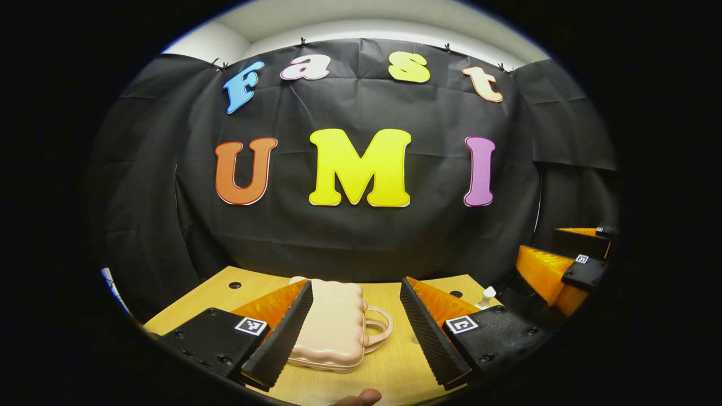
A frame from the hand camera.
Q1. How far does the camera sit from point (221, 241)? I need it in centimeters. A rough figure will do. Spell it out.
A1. Fifty-seven centimetres.

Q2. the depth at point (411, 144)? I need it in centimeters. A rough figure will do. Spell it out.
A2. Fifty-four centimetres.

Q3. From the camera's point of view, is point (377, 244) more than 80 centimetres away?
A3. No.

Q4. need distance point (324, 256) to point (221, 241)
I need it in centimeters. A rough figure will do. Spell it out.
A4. Forty-six centimetres.

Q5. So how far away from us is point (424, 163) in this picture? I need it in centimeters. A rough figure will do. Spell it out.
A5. Fifty-four centimetres.

